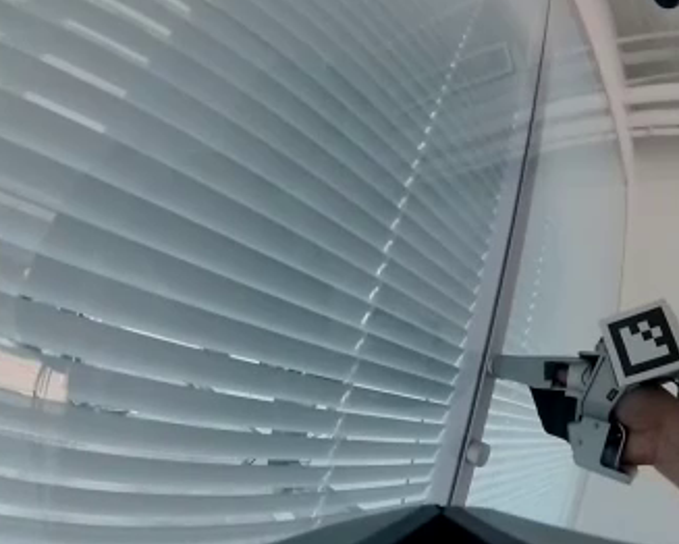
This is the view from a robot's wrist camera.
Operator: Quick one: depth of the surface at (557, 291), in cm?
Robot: 53.3 cm
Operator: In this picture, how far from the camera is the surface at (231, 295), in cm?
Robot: 20.4 cm
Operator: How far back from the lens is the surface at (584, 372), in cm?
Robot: 21.8 cm
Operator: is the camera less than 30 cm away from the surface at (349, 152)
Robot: Yes
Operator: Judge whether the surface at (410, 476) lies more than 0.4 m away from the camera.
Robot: No
